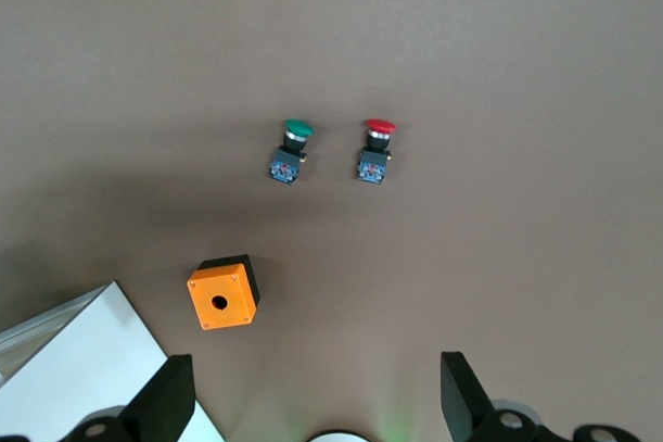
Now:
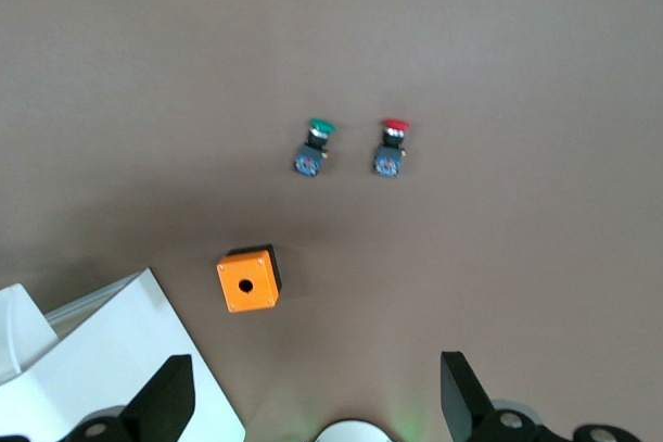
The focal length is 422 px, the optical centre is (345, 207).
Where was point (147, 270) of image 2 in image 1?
[112, 284]
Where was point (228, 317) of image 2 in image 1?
[203, 334]
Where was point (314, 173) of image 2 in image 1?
[291, 179]
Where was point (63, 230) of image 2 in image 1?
[17, 242]
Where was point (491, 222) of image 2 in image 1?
[483, 229]
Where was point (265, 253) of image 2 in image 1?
[240, 267]
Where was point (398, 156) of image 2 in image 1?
[384, 161]
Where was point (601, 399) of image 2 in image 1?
[594, 405]
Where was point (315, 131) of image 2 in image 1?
[291, 134]
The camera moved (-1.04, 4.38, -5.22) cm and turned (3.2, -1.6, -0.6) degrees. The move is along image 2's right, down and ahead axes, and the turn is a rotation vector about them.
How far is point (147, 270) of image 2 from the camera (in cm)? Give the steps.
In image 1: (112, 284)
Lens distortion: small
Without the rotation = (112, 284) rotated by (-3.2, 1.6, 0.6) degrees = (124, 305)
Parallax in y = 305 - 270 = 35 px
Pixels from centre = 305 - 207 = 98 px
Depth = (focal length * move down - pixels from centre * move ahead) / parallax = (422 * 4.38 - 98 * (-5.22)) / 35 = (1848.36 - (-511.56)) / 35 = 2359.92 / 35 = 67.4 cm
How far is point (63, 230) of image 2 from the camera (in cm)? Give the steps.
In image 1: (17, 242)
Lens distortion: small
Without the rotation = (17, 242) rotated by (-3.2, 1.6, 0.6) degrees = (33, 262)
Parallax in y = 262 - 230 = 32 px
Pixels from centre = 262 - 207 = 55 px
Depth = (focal length * move down - pixels from centre * move ahead) / parallax = (422 * 4.38 - 55 * (-5.22)) / 32 = (1848.36 - (-287.1)) / 32 = 2135.46 / 32 = 66.7 cm
